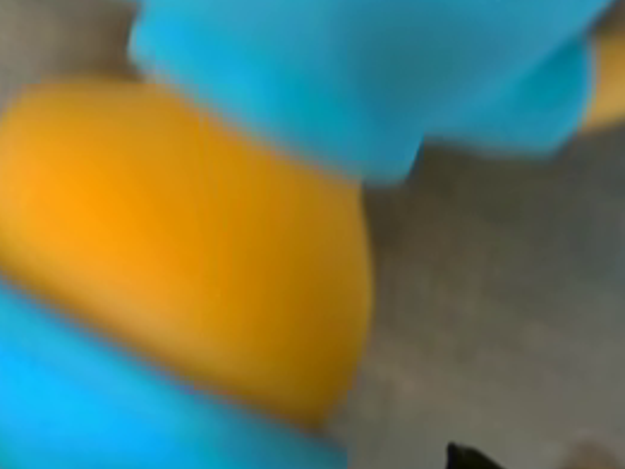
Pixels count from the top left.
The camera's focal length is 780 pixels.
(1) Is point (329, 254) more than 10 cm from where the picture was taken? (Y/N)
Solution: N.
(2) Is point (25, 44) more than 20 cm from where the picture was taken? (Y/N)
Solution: N.
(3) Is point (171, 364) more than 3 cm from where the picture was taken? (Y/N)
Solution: Y.
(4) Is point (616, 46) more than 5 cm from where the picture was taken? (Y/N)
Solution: Y.
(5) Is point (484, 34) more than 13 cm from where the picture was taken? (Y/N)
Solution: N.
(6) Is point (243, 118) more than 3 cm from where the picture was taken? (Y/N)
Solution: Y.
